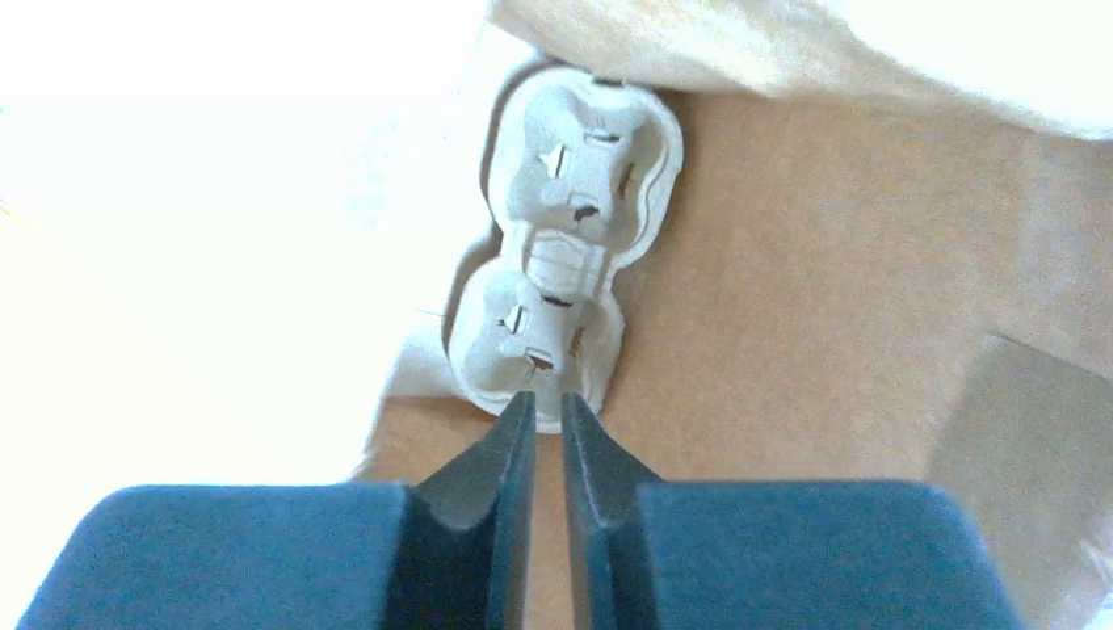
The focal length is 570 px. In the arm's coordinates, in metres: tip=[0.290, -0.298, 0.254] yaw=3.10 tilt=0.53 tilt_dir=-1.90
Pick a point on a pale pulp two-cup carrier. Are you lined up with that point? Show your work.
Pale pulp two-cup carrier: pixel (565, 263)
Spot straight below the gripper: (495, 218)
Gap right in the image: about 0.044 m
Gap up in the image: about -0.027 m
Image right, in the arm's axes = (cos(yaw), sin(yaw)) = (cos(3.10), sin(3.10)) = (-0.999, 0.042)
Image up, in the arm's axes = (-sin(yaw), cos(yaw)) = (-0.042, -0.999)
Move = gap right * image right + gap up * image up = 0.044 * (-0.999, 0.042) + (-0.027) * (-0.042, -0.999) = (-0.043, 0.029) m
Target = tip + move = (0.290, -0.298) + (-0.043, 0.029) = (0.247, -0.269) m
Distance to move = sqrt((-0.043)^2 + 0.029^2) = 0.052 m
Lined up (within 0.02 m)? 0.052 >= 0.02, so no
